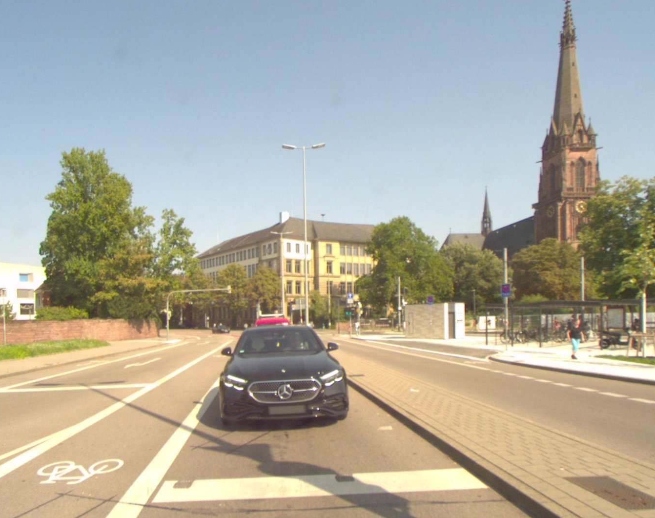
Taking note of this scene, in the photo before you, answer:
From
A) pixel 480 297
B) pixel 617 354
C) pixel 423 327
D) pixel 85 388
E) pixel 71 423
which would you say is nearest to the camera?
pixel 71 423

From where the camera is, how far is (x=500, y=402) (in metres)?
8.56

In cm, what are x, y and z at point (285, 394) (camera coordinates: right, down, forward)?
(-58, 178, 562)

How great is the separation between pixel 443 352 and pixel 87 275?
45816mm

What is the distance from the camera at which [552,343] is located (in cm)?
2856

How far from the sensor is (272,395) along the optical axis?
18.5ft

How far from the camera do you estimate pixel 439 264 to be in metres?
83.0

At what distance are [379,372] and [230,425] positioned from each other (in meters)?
7.24

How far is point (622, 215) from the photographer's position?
70.2 m

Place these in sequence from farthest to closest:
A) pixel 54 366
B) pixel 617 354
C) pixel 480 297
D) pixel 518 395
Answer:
pixel 480 297, pixel 617 354, pixel 54 366, pixel 518 395

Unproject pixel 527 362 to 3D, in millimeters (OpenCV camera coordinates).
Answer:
(6801, 3688, 16150)

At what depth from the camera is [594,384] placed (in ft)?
37.6

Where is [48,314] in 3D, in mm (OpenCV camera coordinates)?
(-24865, 4703, 36094)

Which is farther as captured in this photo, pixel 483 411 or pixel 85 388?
pixel 85 388

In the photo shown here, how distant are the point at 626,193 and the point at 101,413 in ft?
240

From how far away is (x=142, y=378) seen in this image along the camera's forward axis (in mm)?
13379

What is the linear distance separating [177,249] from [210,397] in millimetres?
42750

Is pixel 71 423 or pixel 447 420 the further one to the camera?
pixel 71 423

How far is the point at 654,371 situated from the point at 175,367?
1565 centimetres

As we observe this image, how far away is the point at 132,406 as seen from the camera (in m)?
8.68

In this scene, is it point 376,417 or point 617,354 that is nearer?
point 376,417

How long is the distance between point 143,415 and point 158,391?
3013mm

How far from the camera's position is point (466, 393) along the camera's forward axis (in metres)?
9.47
